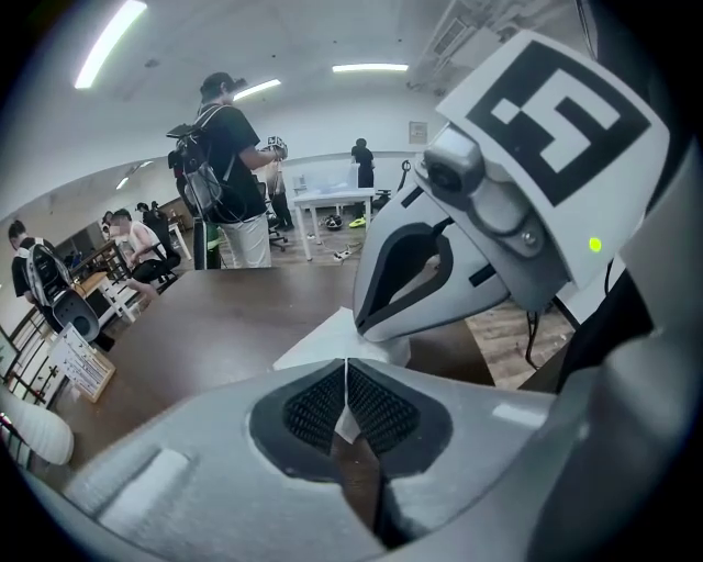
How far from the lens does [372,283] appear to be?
4.99 inches

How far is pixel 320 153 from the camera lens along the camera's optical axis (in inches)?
135.13

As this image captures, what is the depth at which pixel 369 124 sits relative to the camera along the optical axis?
3.02m

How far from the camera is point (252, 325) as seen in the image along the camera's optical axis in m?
0.27

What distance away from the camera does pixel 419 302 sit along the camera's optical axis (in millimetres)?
108

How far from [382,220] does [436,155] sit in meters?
0.06

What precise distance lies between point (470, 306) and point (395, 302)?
5.1 cm

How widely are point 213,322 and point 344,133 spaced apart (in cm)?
454.0

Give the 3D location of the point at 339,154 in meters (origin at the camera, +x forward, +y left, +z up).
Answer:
(3.455, 0.192, 3.013)

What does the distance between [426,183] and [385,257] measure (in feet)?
0.20

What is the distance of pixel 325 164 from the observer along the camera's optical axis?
141.28 inches

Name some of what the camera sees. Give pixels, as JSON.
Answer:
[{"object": "tissues", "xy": [324, 344]}]

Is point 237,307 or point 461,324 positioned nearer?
point 461,324

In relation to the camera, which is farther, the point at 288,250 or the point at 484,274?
the point at 288,250

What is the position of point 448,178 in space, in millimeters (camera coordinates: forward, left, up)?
(74, -55, 54)

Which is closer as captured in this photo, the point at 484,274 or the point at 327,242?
the point at 484,274

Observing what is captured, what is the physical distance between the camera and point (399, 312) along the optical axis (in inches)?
4.53

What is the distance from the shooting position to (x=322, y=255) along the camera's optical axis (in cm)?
218.4
